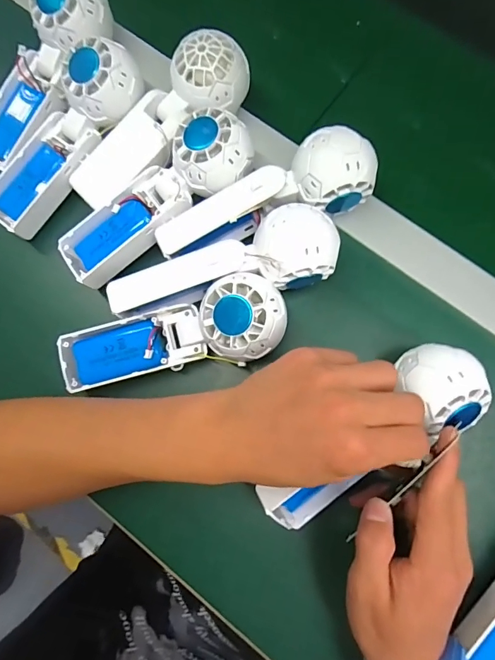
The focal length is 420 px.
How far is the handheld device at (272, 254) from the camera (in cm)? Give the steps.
Endpoints: (106, 296), (338, 232)
Real span ~ 18.1 cm
Span in the image = sqrt((338 - 106)**2 + (296 - 232)**2) = 241 px
Distance = focal length * real span / span in the image = 420 * 18.1 / 241 = 31.5 cm
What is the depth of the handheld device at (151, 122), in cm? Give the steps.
Endpoints: (233, 40), (94, 210)
Real span ~ 18.2 cm
Span in the image = sqrt((233 - 94)**2 + (210 - 40)**2) = 220 px
Distance = focal length * real span / span in the image = 420 * 18.2 / 220 = 34.7 cm
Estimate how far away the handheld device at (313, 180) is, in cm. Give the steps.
Endpoints: (166, 257), (363, 136)
Real span ~ 17.9 cm
Span in the image = sqrt((363 - 166)**2 + (257 - 136)**2) = 231 px
Distance = focal length * real span / span in the image = 420 * 17.9 / 231 = 32.5 cm
